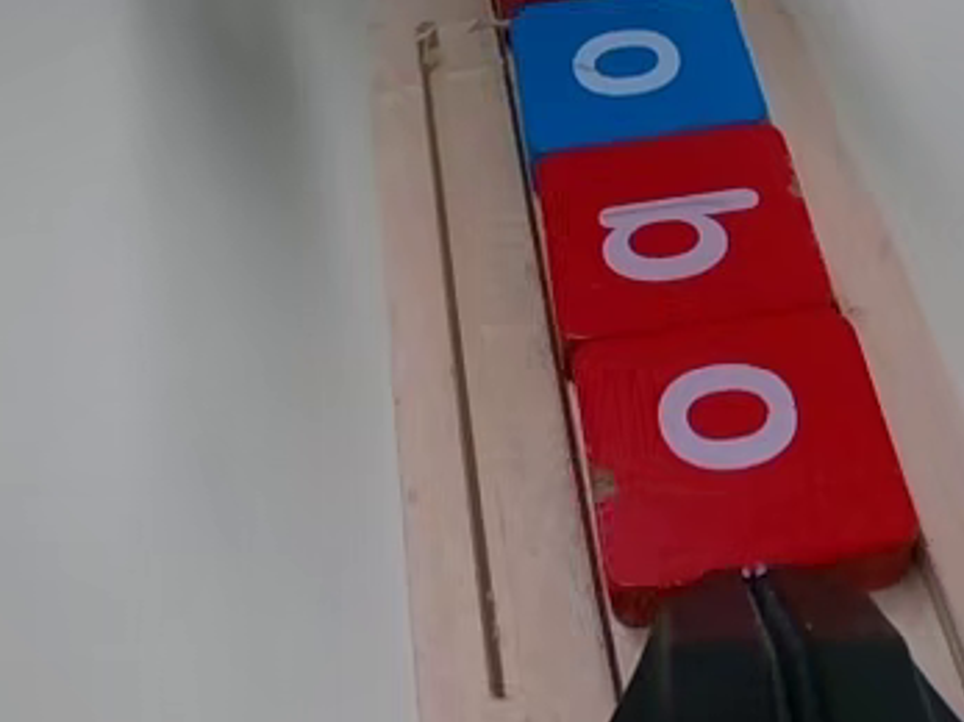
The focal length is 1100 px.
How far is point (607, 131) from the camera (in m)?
0.142
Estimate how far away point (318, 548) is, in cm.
12.7
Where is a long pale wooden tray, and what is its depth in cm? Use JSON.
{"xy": [526, 662], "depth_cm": 11.3}
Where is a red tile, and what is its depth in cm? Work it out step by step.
Location: (734, 434)
Endpoints: (592, 486), (891, 439)
Size in the image = sqrt((891 - 592)^2 + (486 - 439)^2) = 303 px
Actual size ≈ 3.1 cm
Distance = focal length * actual size / size in the image = 1100 * 3.1 / 303 = 11.3 cm
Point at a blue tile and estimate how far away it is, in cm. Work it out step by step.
Location: (623, 65)
Endpoints: (519, 83), (746, 46)
Size in the image = sqrt((746 - 519)^2 + (83 - 46)^2) = 230 px
Actual size ≈ 3.2 cm
Distance = focal length * actual size / size in the image = 1100 * 3.2 / 230 = 15.3 cm
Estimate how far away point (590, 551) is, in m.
0.118
